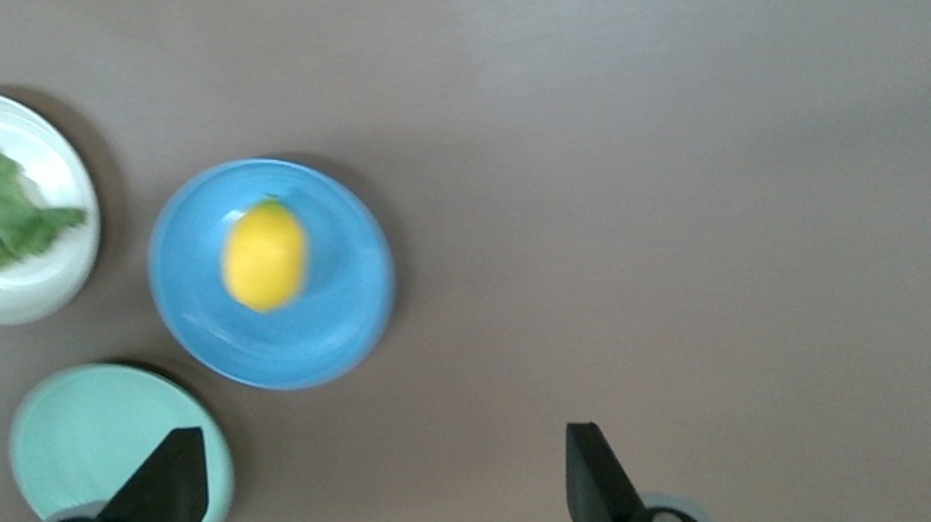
Considering only the image's vertical axis, to reach the blue plate near x=303, y=344, which way does the lemon need to move?
1) down
2) up
Answer: 1
Relative to the gripper, is the blue plate near x=303, y=344 on the right or the left in this photo?
1) right
2) left
Answer: 2
As seen from the wrist camera, should the lemon be pushed left or right so that it lines up with the gripper?
1) right
2) left
Answer: 1
